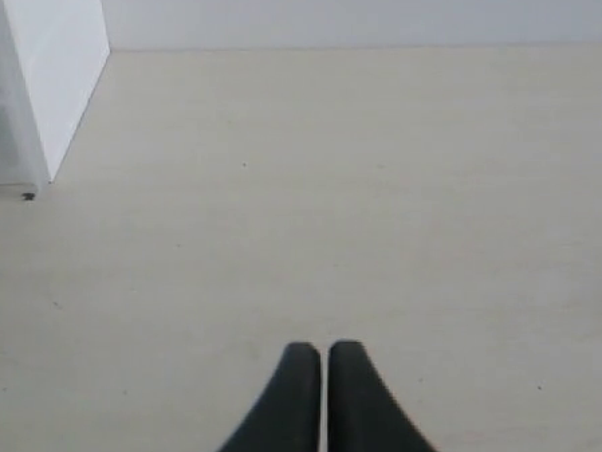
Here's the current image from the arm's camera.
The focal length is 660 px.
Is it pixel (461, 280) or pixel (553, 134) that's farther from the camera?
Answer: Pixel (553, 134).
How far is pixel (157, 136) from where the picture was taken? Answer in millimeters. A rough figure will do. Say it as you would aloud.
Answer: Five hundred twenty-nine millimetres.
Pixel (8, 431) from pixel (461, 280), distance? Answer in millimeters. A rough figure will do. Say it as you would aloud.
Answer: Two hundred forty-nine millimetres.
What distance is pixel (272, 390) from the camera at? Answer in millimeters. A rough figure will do. Say it as you would aloud.
Answer: Ninety-seven millimetres.
What depth does the camera see pixel (8, 431) at? Answer in millimeters. A rough figure will do. Say it as you would aloud.
Answer: Three hundred fifteen millimetres.
How far off is pixel (166, 323) from whoever took this picture? Answer in millimeters. A rough figure will do. Say it as you would aloud.
Answer: Three hundred sixty-seven millimetres.
Quick check: how far is pixel (272, 390) from pixel (166, 323)? Answer in millimeters. A rough figure will do. Say it as you would aloud.
Answer: Two hundred eighty millimetres.
If I drew a straight line from pixel (483, 370) to pixel (157, 136), how long would it be? Answer in millimeters. A rough figure will do. Say it as you would aloud.
Answer: Three hundred seventeen millimetres.
